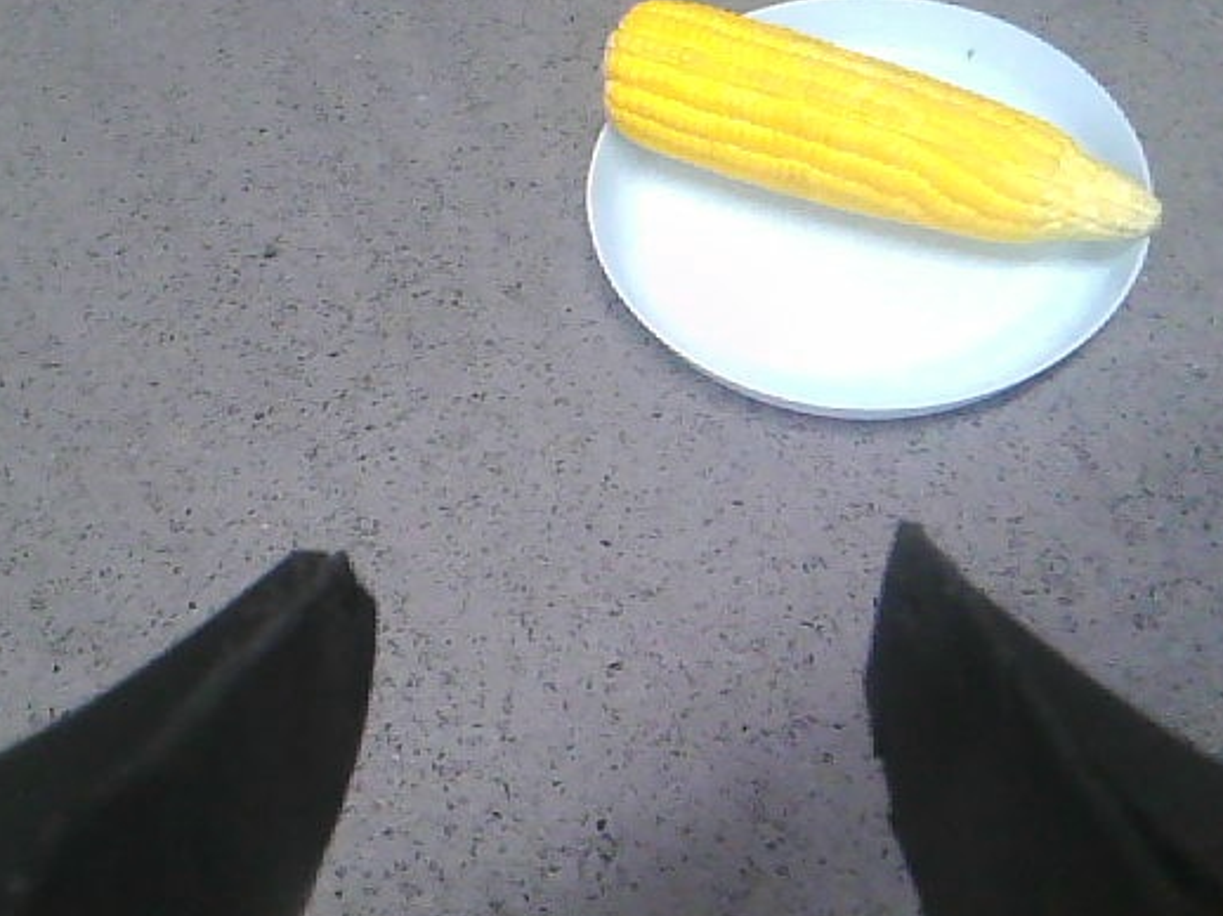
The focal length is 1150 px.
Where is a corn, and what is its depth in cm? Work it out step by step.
Position in the image: (763, 105)
Edge pixels: (606, 55), (1154, 226)
Apparent span = √((1154 − 606)² + (226 − 55)²) = 574 px
Actual span ≈ 18.0 cm
Distance = focal length × actual span / apparent span = 1150 × 18.0 / 574 = 36.1 cm
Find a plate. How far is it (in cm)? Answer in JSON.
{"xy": [815, 308], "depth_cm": 38.0}
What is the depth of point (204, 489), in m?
0.37
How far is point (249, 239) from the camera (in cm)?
42.5
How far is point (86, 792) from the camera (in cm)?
7.3
